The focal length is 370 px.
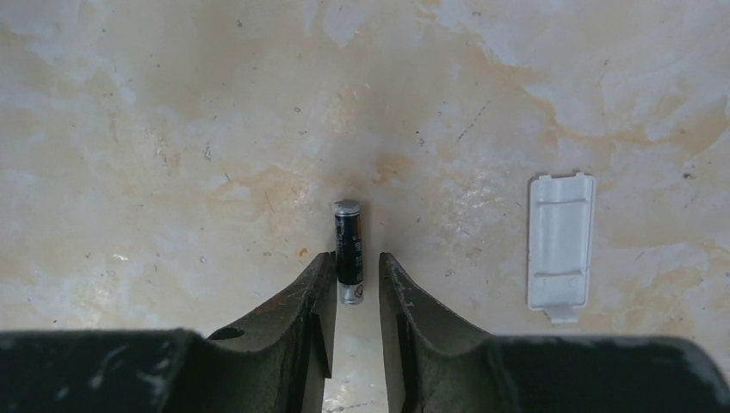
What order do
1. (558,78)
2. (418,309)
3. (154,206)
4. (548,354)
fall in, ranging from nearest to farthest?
(548,354) < (418,309) < (558,78) < (154,206)

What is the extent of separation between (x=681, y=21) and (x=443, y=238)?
109mm

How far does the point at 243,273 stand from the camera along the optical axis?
0.160 meters

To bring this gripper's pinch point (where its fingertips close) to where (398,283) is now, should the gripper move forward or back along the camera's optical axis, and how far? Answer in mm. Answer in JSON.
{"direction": "back", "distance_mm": 43}

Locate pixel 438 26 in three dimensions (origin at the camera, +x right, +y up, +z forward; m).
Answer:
(0.025, 0.063, 0.129)

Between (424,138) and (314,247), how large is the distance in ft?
0.204

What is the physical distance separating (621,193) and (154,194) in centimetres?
18.5

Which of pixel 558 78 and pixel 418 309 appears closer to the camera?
pixel 418 309

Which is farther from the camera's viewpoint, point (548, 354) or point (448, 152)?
point (448, 152)

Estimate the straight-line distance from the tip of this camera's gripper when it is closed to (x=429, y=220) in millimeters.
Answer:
33

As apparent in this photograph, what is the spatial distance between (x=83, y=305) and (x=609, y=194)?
0.755 ft

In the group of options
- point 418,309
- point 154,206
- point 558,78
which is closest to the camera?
point 418,309

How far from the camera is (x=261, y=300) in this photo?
16.3 centimetres

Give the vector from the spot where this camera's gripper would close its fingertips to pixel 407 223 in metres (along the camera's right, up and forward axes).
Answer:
(0.021, 0.015, 0.000)

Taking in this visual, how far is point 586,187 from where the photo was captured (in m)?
0.139

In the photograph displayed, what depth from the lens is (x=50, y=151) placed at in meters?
0.150

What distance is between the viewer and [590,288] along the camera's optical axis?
0.152 meters

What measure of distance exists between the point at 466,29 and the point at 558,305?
0.377 feet

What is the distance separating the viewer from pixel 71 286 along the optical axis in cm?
16.7

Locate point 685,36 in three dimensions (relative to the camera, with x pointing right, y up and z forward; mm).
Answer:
(108, 58, 125)

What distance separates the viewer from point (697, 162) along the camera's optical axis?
13.6 centimetres

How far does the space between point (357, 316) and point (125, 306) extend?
0.350 ft

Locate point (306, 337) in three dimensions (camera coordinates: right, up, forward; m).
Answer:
(-0.012, -0.027, 0.079)

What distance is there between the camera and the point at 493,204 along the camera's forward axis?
0.145 m

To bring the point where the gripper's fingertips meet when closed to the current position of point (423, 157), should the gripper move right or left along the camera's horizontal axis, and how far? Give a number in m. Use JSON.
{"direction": "right", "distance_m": 0.026}

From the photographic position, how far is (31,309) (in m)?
0.172

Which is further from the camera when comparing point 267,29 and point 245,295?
point 245,295
